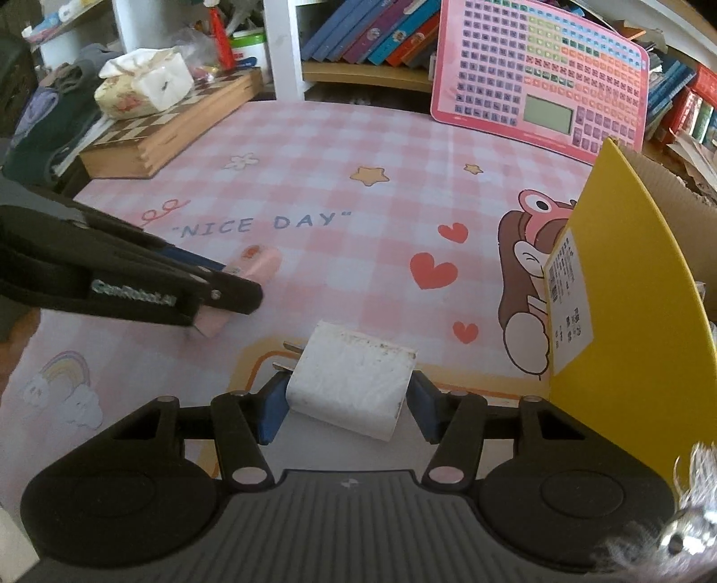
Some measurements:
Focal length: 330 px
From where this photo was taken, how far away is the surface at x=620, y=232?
11.9cm

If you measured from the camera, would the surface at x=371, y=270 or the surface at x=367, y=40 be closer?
the surface at x=371, y=270

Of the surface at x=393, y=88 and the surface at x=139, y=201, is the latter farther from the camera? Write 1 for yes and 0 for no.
0

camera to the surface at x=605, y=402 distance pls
10.7cm

